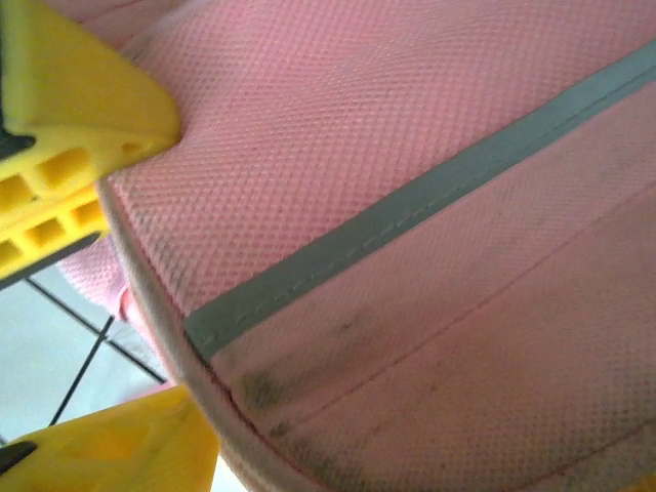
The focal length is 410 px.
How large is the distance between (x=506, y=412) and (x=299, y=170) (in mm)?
66

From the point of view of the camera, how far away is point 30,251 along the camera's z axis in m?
0.097

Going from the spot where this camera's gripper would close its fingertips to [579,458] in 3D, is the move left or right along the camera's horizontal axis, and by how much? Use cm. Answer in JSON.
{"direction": "right", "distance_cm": 3.5}

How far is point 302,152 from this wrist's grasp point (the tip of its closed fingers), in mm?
59

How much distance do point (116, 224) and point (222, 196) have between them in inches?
0.97

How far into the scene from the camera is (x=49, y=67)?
0.079 meters

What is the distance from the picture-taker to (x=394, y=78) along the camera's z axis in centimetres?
10.1

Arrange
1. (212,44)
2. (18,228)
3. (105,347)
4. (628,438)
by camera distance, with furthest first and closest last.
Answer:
1. (105,347)
2. (212,44)
3. (18,228)
4. (628,438)

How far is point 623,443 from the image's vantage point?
6.1 centimetres

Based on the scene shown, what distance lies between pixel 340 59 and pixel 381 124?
2.6 cm

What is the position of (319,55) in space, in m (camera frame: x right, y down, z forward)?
(-0.002, -0.053, 0.110)

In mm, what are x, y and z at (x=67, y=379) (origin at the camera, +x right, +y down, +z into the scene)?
(-175, 87, 269)

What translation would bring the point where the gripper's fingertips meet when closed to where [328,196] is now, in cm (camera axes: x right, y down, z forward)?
(-0.2, -4.7, 0.1)

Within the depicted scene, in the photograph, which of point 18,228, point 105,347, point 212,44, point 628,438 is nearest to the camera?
point 628,438

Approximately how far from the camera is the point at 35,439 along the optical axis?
66 millimetres

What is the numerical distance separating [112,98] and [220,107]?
1.01 inches

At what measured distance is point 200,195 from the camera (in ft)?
0.307

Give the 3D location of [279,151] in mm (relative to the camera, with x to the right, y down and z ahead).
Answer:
(-12, -24, 98)

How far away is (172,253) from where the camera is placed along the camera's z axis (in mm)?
88

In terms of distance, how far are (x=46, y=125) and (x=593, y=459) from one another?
0.349 feet

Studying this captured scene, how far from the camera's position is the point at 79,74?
8.4 centimetres

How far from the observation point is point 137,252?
8.8 cm

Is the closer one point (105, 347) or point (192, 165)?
point (192, 165)

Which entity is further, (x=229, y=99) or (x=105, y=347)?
(x=105, y=347)

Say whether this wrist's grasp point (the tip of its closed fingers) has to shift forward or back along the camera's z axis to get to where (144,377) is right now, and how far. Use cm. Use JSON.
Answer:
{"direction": "forward", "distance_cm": 16.3}

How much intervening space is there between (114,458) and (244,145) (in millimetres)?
71

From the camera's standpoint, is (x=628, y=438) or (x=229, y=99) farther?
(x=229, y=99)
